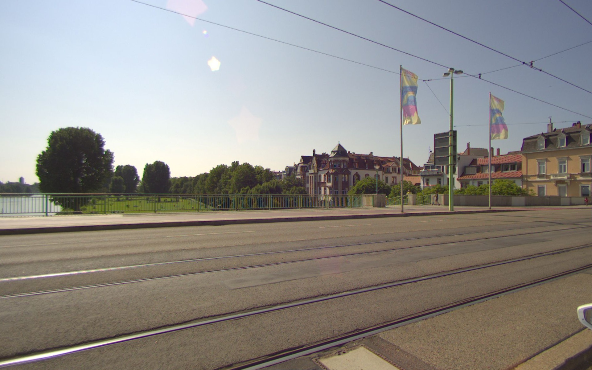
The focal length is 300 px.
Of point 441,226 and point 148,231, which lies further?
point 441,226

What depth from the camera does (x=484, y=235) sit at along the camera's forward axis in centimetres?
978

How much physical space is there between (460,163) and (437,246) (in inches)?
2525

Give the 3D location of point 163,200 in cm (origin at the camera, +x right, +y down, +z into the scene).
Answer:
(-787, 75, 1778)

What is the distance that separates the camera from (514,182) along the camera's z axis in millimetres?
45725

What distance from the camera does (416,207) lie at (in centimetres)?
2290

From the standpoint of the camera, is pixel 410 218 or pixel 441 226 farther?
pixel 410 218

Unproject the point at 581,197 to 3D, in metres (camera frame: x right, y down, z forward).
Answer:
(36.20, 1.22, 38.73)

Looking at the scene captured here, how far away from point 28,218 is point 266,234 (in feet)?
34.3

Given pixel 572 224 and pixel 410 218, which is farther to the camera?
pixel 410 218

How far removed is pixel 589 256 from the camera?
6601 mm

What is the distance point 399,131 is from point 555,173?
135ft

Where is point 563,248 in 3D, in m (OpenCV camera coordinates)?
(6.62, 1.46, 7.57)

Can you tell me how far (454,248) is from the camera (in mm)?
7251

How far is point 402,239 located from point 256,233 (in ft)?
14.9

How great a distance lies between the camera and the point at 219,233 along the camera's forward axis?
392 inches

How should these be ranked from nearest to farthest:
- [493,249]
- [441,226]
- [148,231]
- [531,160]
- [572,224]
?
[493,249] → [148,231] → [441,226] → [572,224] → [531,160]

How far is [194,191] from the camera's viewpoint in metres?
18.7

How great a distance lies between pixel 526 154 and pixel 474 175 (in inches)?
384

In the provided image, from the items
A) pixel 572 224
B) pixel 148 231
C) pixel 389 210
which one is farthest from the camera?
pixel 389 210

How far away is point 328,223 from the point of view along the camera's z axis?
13615 millimetres

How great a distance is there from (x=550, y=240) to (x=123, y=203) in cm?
1883

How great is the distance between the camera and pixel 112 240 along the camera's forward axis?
851 centimetres
